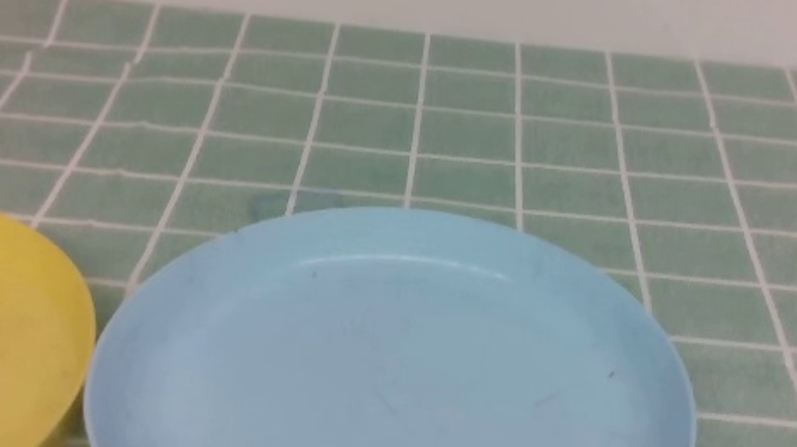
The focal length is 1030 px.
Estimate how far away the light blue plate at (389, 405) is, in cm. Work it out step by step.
True size ≈ 19.0 cm
Edge pixels: (84, 420), (695, 407)
Size in pixels = √((695 − 84)² + (420 − 407)²) = 611 px
Distance = focal length × true size ÷ size in pixels = 1030 × 19.0 ÷ 611 = 32.0 cm
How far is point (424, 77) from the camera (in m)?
0.55
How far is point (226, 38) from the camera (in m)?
0.56
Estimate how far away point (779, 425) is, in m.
0.36
